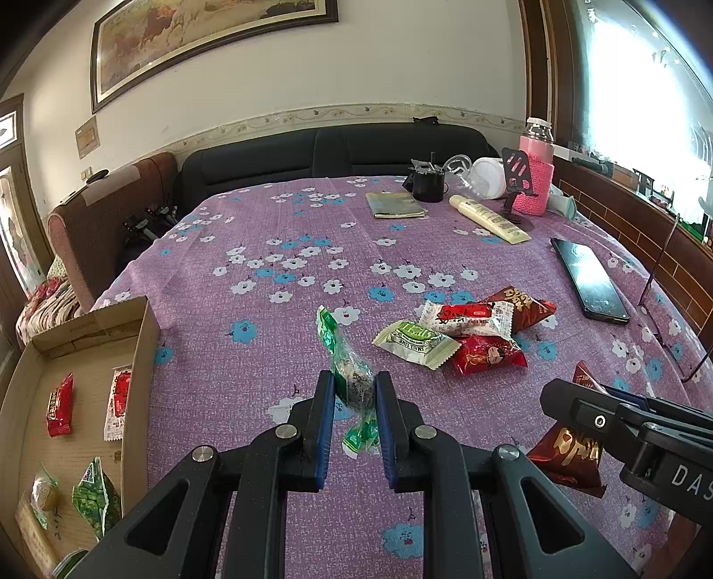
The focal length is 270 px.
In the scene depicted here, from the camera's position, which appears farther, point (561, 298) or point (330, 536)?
point (561, 298)

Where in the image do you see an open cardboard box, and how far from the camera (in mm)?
(142,338), 173 mm

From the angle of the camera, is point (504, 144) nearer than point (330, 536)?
No

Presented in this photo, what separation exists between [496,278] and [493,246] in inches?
2.90

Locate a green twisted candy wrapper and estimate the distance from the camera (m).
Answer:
[352, 379], 0.115 m

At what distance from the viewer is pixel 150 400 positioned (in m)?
0.163

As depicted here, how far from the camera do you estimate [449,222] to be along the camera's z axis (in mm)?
375

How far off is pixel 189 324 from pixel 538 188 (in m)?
0.548

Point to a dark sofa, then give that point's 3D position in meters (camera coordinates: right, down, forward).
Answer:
[329,153], at (-0.117, -0.784, 1.236)

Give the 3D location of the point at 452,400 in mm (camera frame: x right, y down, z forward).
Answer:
(65, 61, 163)

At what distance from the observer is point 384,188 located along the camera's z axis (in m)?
0.502

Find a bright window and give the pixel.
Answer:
[641, 88]

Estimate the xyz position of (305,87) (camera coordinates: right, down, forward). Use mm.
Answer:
(-276, -1276, 1193)

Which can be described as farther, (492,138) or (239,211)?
(492,138)

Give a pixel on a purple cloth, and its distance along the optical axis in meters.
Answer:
[276, 249], 0.324 meters

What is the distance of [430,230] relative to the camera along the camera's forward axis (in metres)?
0.352

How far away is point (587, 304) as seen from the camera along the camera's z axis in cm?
20.9

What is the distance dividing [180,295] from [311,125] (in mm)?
1509

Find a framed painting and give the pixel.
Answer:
(201,40)

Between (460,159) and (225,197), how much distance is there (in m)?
0.510

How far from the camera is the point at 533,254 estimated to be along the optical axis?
0.963 ft

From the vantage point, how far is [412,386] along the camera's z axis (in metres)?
0.174

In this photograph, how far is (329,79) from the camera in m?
1.171
